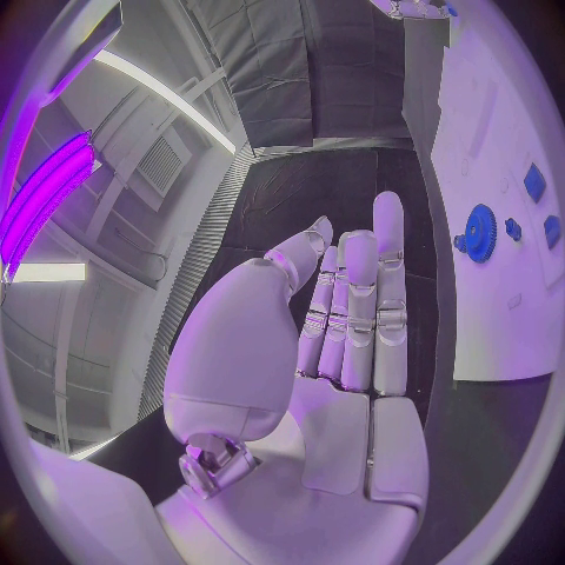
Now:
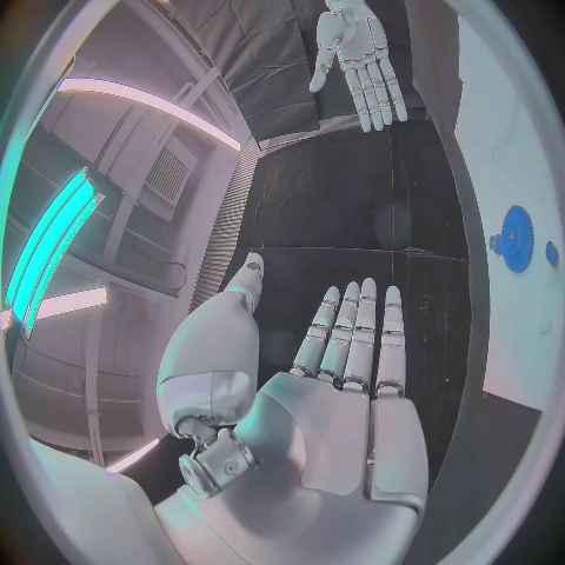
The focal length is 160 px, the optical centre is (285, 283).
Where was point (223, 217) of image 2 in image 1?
[210, 215]
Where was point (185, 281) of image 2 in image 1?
[165, 274]
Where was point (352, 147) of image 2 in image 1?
[341, 167]
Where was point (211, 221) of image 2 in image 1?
[198, 218]
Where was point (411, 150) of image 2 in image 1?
[396, 176]
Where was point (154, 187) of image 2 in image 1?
[146, 174]
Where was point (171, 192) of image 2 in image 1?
[161, 182]
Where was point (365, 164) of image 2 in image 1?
[352, 183]
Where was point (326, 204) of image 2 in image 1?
[311, 215]
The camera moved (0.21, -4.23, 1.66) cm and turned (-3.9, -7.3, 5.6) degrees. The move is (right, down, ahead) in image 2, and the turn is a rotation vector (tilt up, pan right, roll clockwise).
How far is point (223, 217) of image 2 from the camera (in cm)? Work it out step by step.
Same point in image 1: (210, 215)
Lens distortion: too large to triangulate
Depth ≈ 133.3 cm
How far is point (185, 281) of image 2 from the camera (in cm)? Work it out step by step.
Same point in image 1: (165, 274)
Lens distortion: too large to triangulate
Depth ≈ 136.0 cm
